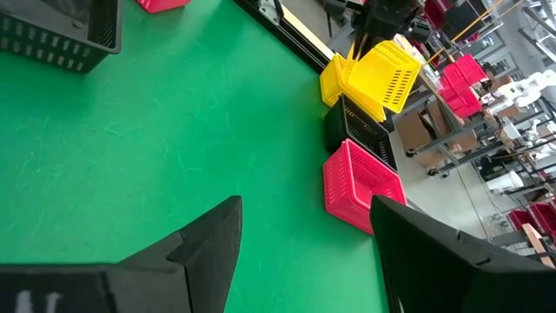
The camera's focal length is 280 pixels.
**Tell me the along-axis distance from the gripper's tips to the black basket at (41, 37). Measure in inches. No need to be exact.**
5 inches

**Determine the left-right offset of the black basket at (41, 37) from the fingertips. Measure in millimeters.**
188 millimeters to the left

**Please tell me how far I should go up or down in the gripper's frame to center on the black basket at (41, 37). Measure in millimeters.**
67 millimeters up

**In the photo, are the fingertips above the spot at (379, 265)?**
yes

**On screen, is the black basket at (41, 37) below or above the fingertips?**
above

